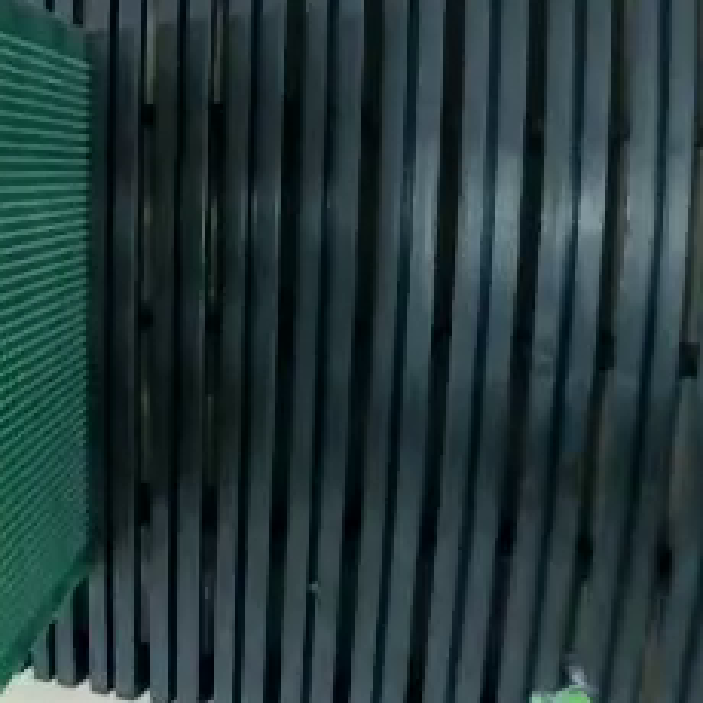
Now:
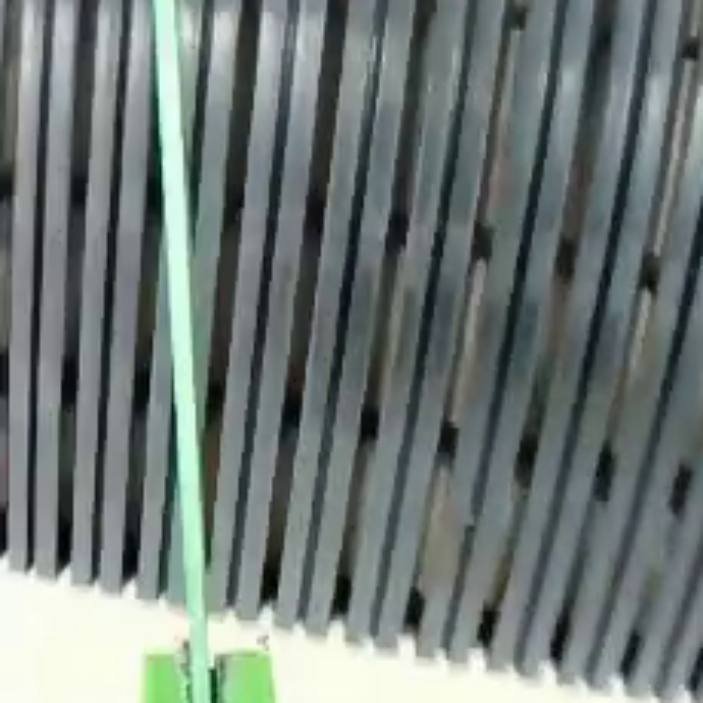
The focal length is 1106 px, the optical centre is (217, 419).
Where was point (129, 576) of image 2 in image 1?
[39, 658]
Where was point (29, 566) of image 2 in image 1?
out of view
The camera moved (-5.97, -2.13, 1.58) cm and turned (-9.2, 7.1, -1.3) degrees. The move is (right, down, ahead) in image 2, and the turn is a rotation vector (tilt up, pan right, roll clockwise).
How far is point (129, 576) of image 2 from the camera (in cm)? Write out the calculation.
Match in image 1: (39, 658)
Lens distortion: small
With the camera's turn undone = (39, 658) rotated by (9.2, -7.1, 1.3) degrees = (-104, 475)
Parallax in x = -104 − 129 = -233 px
Pixels from centre = -104 − 217 = -321 px
Depth = (focal length × move right − pixels from centre × move ahead) ÷ parallax = (1106 × (-5.97) − (-321) × 1.58) ÷ (-233) = (-6602.82 − (-507.18)) ÷ (-233) = -6095.64 ÷ (-233) = 26.2 cm
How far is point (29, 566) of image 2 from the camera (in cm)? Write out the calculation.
Match in image 1: out of view, so can't triangulate
Depth ≈ 25.9 cm
